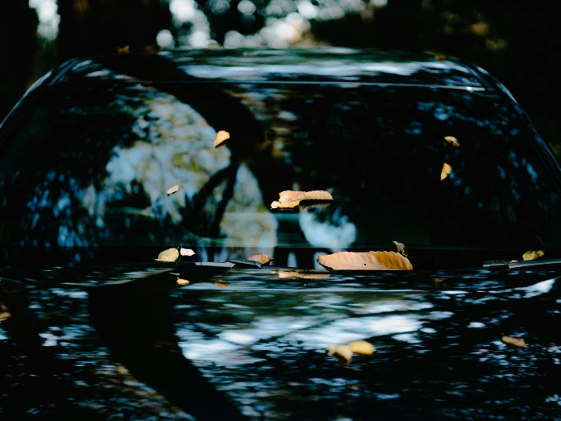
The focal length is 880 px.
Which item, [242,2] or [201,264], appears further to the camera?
[242,2]

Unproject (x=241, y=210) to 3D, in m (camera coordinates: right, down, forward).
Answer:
(-0.13, 0.00, 2.95)

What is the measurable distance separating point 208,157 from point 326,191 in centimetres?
42

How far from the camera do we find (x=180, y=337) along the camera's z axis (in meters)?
1.96

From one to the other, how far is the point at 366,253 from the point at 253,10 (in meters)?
17.4

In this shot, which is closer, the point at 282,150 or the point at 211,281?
the point at 211,281

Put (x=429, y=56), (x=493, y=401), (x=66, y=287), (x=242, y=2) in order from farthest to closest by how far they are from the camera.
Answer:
1. (x=242, y=2)
2. (x=429, y=56)
3. (x=66, y=287)
4. (x=493, y=401)

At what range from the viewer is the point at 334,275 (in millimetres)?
2480

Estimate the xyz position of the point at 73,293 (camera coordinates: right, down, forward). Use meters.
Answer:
(-0.54, 0.22, 2.28)

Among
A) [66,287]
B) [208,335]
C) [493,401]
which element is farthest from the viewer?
[66,287]

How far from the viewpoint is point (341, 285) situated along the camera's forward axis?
7.71 feet

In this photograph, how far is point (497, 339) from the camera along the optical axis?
1.98 m

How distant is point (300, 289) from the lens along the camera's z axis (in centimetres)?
231

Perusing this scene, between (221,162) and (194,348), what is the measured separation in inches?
47.2

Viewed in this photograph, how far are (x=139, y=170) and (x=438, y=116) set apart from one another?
1.07m

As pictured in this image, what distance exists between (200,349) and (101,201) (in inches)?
45.3

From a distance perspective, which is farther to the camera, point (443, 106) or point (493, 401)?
point (443, 106)

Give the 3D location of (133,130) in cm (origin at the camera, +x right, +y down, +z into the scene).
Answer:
(-52, -28, 308)

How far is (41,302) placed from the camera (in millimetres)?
2216

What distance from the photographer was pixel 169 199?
2.95m

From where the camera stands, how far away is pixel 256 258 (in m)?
2.66

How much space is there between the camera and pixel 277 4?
63.7 feet

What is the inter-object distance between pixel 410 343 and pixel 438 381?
0.72 ft
